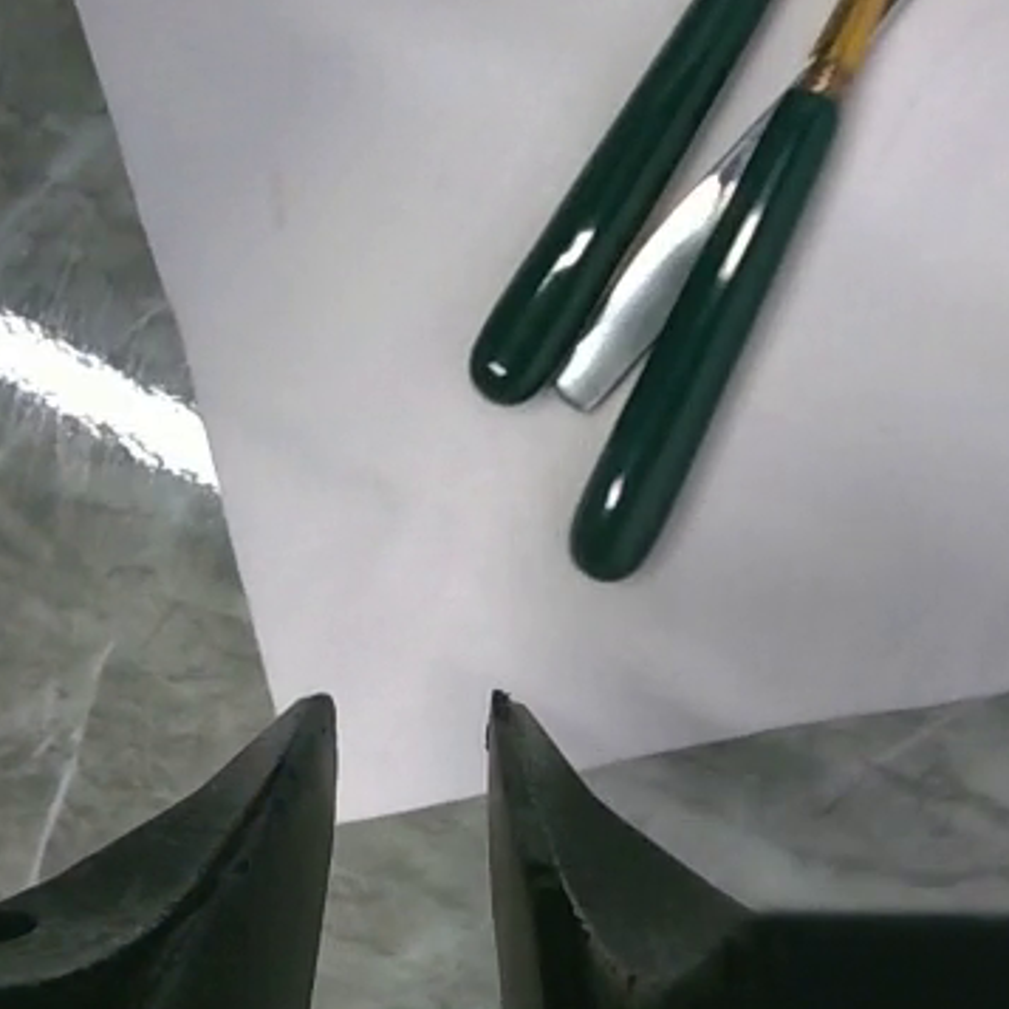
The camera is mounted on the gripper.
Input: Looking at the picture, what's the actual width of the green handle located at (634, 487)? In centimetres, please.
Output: Around 1.2 centimetres
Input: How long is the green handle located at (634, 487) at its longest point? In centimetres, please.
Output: Around 8.3 centimetres
